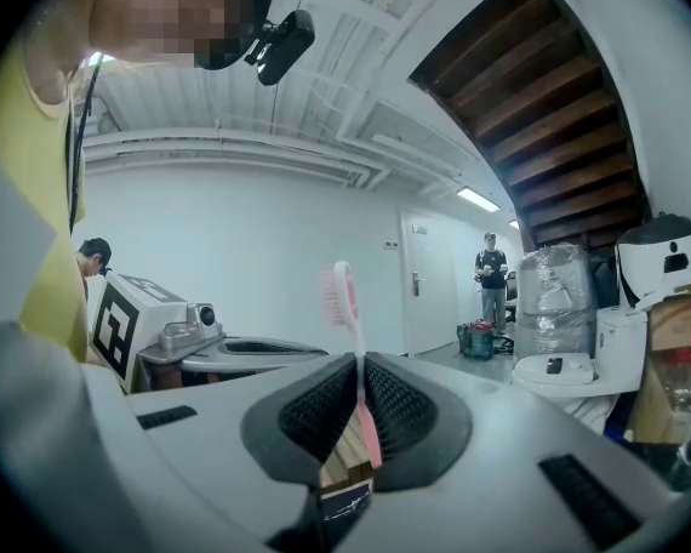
| viewer distance to pixel (x=517, y=155) (meters) | 0.99 |
| pixel (x=333, y=256) vs pixel (x=439, y=204) closest | pixel (x=333, y=256) |
| nearer item, pixel (x=521, y=207) vs pixel (x=444, y=254) | pixel (x=521, y=207) |
| pixel (x=383, y=167) distance to camera (meters) | 1.87 |
